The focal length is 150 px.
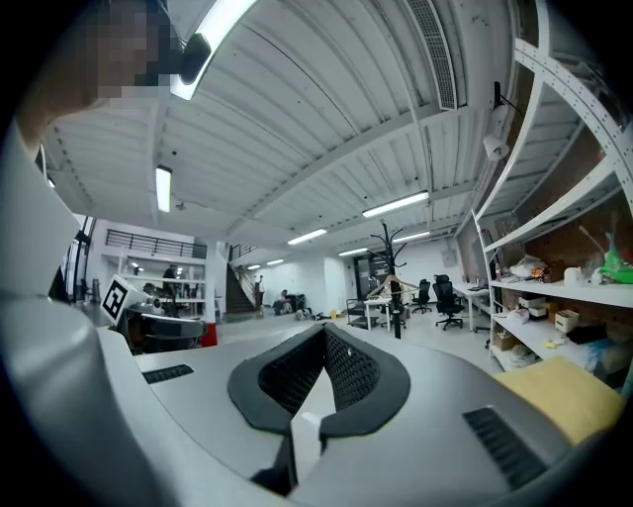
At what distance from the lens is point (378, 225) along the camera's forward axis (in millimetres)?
4178

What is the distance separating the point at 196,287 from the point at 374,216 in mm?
4534

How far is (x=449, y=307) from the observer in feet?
8.157

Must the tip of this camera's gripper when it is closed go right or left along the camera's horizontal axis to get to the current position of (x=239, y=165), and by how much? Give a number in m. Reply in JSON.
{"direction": "left", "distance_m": 1.091}

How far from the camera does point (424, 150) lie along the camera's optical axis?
148.0 cm

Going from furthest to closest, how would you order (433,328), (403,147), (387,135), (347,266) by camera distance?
(347,266)
(433,328)
(403,147)
(387,135)

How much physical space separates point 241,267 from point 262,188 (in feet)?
14.502

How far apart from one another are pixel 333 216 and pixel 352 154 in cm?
198.8

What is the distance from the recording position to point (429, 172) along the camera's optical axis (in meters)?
1.928

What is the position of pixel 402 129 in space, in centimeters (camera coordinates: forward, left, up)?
(111.9, -80.6, 121.9)

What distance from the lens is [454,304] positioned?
253.5 cm

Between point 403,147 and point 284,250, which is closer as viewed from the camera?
point 403,147

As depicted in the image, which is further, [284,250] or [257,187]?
[284,250]

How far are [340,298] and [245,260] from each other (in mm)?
3918

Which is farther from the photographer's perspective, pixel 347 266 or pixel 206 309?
pixel 347 266

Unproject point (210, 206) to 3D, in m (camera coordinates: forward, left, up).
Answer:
(2.491, 2.182, 0.907)

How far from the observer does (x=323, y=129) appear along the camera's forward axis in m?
1.345

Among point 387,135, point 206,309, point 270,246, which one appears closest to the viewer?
point 387,135

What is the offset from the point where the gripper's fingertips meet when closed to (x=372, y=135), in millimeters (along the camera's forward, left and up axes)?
(1197, -558, 1301)

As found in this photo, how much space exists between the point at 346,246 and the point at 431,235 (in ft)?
10.503

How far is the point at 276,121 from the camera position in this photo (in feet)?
3.928

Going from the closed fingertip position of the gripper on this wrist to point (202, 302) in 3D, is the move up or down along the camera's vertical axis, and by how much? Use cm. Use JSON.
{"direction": "down", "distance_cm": 116.7}

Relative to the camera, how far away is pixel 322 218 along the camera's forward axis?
11.546 ft

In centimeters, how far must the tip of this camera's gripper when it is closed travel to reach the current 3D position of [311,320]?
549.7

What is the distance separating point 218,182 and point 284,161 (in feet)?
3.753

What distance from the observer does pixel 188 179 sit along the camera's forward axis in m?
1.714

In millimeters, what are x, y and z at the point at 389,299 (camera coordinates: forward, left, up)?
(3317, -1648, -1134)
